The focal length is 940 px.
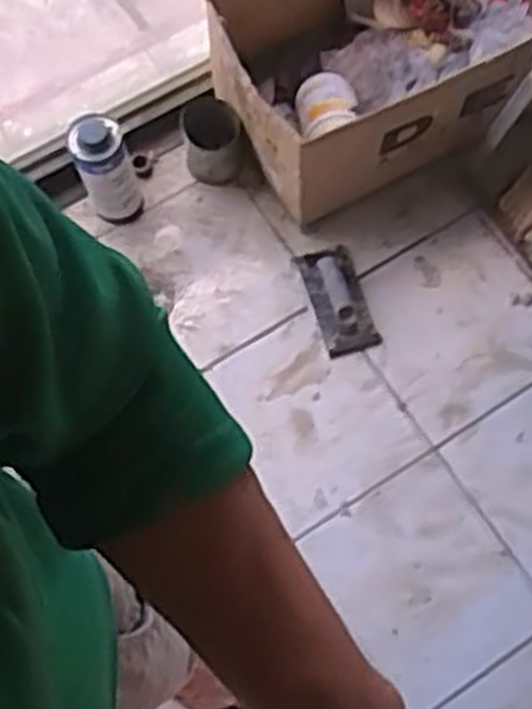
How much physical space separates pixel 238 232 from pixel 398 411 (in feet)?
1.351

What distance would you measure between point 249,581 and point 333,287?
3.633ft

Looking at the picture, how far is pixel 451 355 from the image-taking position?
149.7cm

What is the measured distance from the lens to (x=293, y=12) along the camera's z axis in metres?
1.567

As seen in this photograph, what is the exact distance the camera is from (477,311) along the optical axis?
1524 millimetres

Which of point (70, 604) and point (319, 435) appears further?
point (319, 435)

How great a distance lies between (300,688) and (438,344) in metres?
1.122

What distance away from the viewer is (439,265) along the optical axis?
1.562m

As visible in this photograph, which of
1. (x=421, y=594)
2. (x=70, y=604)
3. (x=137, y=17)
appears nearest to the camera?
(x=70, y=604)

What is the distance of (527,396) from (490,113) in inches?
17.78

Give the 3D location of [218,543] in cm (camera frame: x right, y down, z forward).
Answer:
(-2.0, 8.3, 41.9)

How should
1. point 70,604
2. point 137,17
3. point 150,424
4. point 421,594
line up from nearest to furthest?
point 150,424 → point 70,604 → point 421,594 → point 137,17

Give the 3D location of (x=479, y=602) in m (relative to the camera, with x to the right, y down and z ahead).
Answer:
(0.302, 0.349, 1.331)

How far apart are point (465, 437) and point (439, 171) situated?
47.1 centimetres

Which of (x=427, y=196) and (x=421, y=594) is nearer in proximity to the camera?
(x=421, y=594)

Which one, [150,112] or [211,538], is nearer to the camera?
[211,538]

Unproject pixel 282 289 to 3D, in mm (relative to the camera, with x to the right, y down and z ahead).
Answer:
(29, -108, 1549)

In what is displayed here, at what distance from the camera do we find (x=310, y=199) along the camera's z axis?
5.037ft

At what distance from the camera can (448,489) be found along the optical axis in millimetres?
1417

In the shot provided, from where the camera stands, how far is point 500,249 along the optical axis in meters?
1.560

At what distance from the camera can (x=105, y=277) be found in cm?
36.9

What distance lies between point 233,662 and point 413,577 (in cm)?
96.4

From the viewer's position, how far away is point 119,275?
1.250ft
